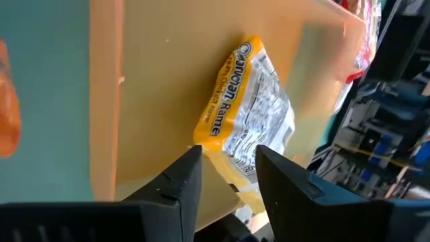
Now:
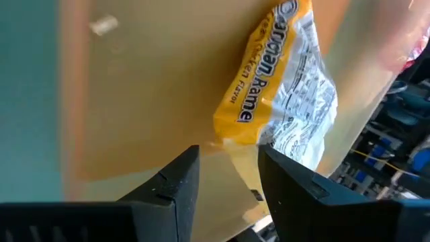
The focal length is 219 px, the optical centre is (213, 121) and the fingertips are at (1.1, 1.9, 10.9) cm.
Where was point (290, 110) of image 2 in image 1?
[248, 124]
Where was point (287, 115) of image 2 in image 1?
[244, 129]
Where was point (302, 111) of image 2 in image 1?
[258, 124]
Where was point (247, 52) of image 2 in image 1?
[217, 84]
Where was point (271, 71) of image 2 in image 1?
[234, 97]
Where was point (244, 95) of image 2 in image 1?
[214, 116]
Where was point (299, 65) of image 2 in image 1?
[254, 91]
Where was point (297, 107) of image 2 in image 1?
[254, 121]
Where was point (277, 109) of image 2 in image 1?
[238, 125]
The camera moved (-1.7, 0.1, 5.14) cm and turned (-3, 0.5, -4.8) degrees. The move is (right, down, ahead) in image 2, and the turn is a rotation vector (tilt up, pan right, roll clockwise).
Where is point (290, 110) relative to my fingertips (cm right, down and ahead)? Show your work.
Same point in image 1: (248, 124)
Lens distortion: small
Corrected for the turn = (248, 124) rotated by (3, -0.5, 4.8) degrees = (246, 115)
Shift in x = 246 − 290 = -44 px
Pixels from centre = 246 − 213 = 33 px
Depth = (focal length × move right − pixels from centre × move ahead) / shift = (219 × (-1.7) − 33 × 5.14) / (-44) = (-372.3 − 169.62) / (-44) = -541.92 / (-44) = 12.3 cm
Right of the camera = (x − centre x) × depth / focal length = (290 − 213) × 12.3 / 219 = 4.3 cm
Down from the camera = (y − centre y) × depth / focal length = (110 − 121) × 12.3 / 219 = -0.6 cm
From the fingertips = (right, down, depth) − fingertips = (4.3, -0.6, 12.3) − (1.1, 1.9, 10.9) = (3.2, -2.5, 1.4) cm
Between the fingers? no
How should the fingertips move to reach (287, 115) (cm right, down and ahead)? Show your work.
Same point in image 1: (244, 129)
Lens distortion: small
Corrected for the turn = (244, 129) rotated by (3, -0.5, 4.8) degrees = (242, 120)
Shift in x = 242 − 287 = -45 px
Pixels from centre = 242 − 213 = 29 px
Depth = (focal length × move right − pixels from centre × move ahead) / shift = (219 × (-1.7) − 29 × 5.14) / (-45) = (-372.3 − 149.06) / (-45) = -521.36 / (-45) = 11.6 cm
Right of the camera = (x − centre x) × depth / focal length = (287 − 213) × 11.6 / 219 = 3.9 cm
Down from the camera = (y − centre y) × depth / focal length = (115 − 121) × 11.6 / 219 = -0.3 cm
From the fingertips = (right, down, depth) − fingertips = (3.9, -0.3, 11.6) − (1.1, 1.9, 10.9) = (2.8, -2.2, 0.7) cm
Between the fingers? maybe
